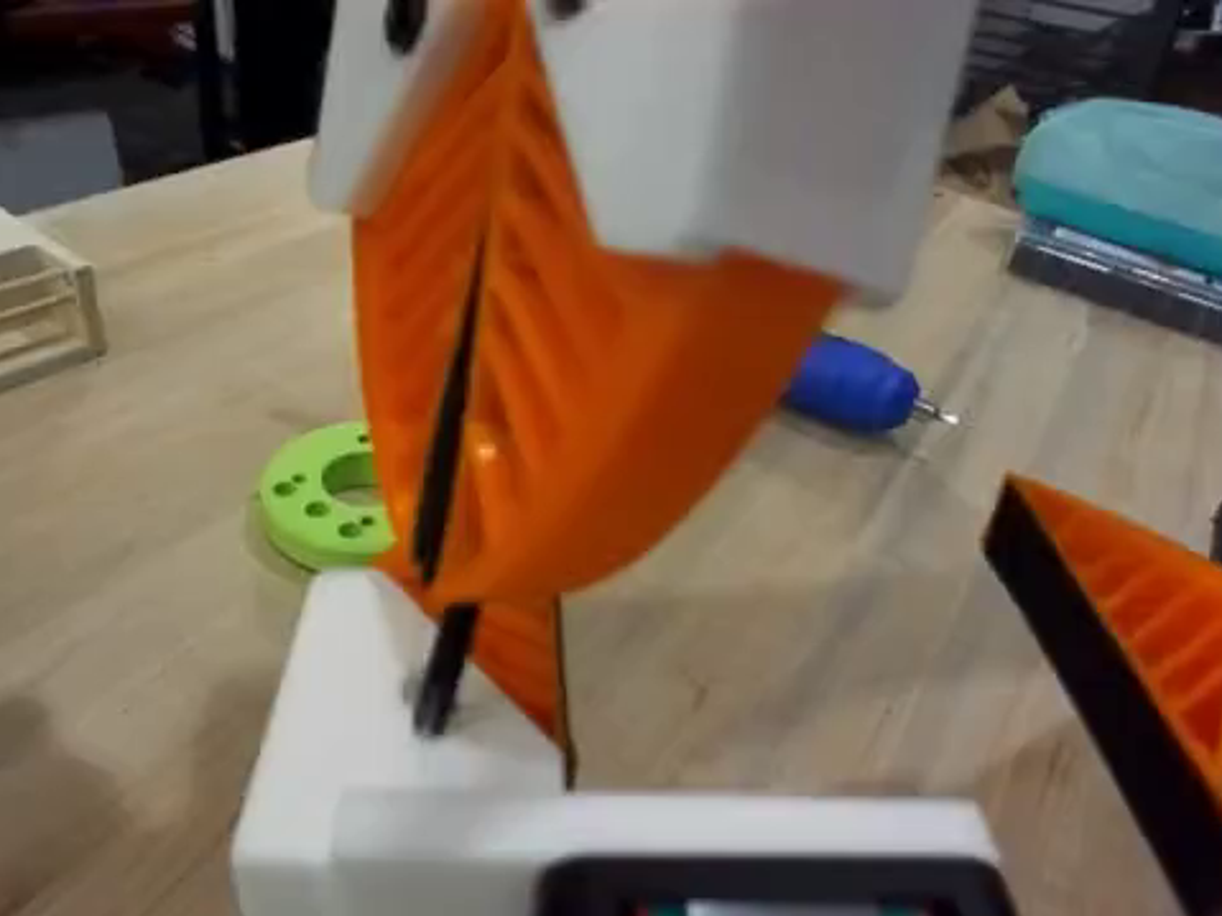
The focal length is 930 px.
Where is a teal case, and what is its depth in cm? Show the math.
Pixel: (1159, 177)
Edges: (1168, 258), (1215, 117)
Apparent size = √((1215 - 1168)² + (258 - 117)²) = 149 px
Physical size ≈ 12.4 cm
Depth = focal length · physical size / apparent size = 930 · 12.4 / 149 = 77.4 cm
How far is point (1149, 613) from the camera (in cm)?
10.7
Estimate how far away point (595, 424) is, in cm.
11.6
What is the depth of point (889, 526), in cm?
46.6
